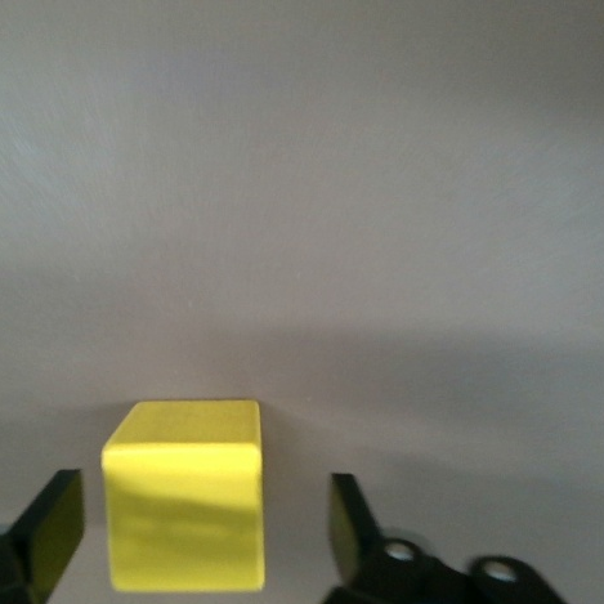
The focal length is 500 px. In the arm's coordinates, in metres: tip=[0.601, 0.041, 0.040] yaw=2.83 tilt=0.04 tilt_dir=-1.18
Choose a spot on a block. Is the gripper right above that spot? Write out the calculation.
Block: at (186, 496)
Where the gripper would land: (209, 492)
Offset right in the image: about -0.007 m
Offset up in the image: about 0.002 m
Image right, in the arm's axes = (cos(yaw), sin(yaw)) = (cos(2.83), sin(2.83)) = (-0.952, 0.307)
Image up, in the arm's axes = (-sin(yaw), cos(yaw)) = (-0.307, -0.952)
Move = offset right * image right + offset up * image up = -0.007 * (-0.952, 0.307) + 0.002 * (-0.307, -0.952) = (0.006, -0.004) m
New position = tip + move = (0.601, 0.041) + (0.006, -0.004) = (0.607, 0.037) m
Distance to move = sqrt(0.006^2 + (-0.004)^2) = 0.007 m
Lined up (within 0.02 m)? 0.007 < 0.02, so yes
